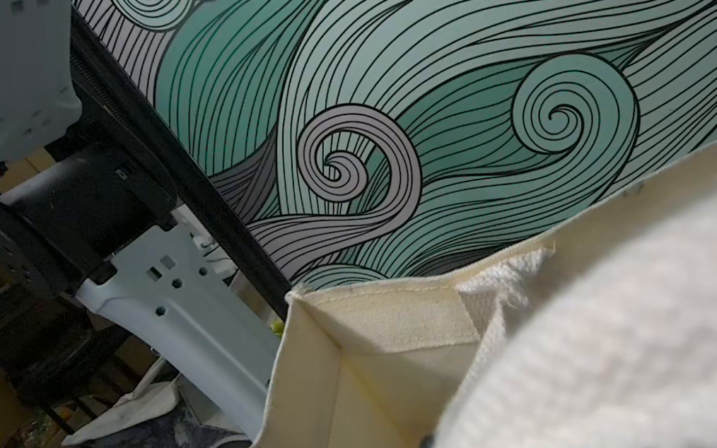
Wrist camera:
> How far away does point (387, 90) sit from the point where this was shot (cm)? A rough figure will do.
57
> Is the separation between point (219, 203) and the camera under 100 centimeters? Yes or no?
yes
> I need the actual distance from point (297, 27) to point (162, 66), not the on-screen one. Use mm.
193
